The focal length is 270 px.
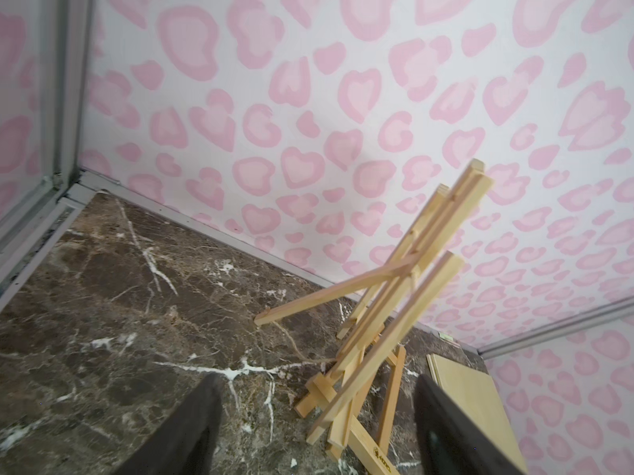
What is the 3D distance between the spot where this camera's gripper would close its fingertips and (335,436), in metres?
0.346

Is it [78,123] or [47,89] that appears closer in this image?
[47,89]

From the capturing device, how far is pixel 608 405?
0.680m

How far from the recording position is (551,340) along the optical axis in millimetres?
809

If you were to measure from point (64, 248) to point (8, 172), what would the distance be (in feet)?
0.349

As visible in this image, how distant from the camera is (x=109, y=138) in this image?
386mm

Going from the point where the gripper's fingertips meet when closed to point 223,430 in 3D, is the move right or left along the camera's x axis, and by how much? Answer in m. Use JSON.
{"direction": "left", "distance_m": 0.119}

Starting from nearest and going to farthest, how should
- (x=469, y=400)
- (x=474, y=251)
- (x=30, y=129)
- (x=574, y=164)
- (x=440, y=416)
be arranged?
(x=440, y=416)
(x=30, y=129)
(x=574, y=164)
(x=474, y=251)
(x=469, y=400)

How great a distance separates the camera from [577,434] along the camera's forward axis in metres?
0.704

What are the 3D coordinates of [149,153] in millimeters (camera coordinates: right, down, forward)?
(-254, -120, 404)

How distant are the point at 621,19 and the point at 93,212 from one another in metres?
0.698

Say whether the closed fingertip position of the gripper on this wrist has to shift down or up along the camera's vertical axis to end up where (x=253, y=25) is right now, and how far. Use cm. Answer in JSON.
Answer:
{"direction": "up", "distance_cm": 27.3}

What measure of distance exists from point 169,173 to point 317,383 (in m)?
0.388

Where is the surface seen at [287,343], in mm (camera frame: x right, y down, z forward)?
(-52, 172, 459)

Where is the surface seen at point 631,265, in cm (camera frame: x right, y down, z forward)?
(72.1, 6.1, 61.0)

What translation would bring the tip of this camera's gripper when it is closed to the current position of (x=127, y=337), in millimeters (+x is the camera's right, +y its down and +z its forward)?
(-233, 65, 232)

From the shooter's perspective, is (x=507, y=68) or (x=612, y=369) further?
(x=612, y=369)

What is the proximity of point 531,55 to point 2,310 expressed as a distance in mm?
655

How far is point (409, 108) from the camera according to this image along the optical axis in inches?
14.40

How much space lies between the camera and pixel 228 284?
0.449 m

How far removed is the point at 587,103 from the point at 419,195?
244 mm

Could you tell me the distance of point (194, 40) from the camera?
0.306 m

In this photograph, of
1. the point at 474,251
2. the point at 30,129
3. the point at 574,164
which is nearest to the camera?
the point at 30,129

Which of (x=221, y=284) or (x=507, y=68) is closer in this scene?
(x=507, y=68)

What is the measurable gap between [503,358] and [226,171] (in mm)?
1023

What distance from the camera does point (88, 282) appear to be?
331 mm

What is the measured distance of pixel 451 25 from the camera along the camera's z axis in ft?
0.993
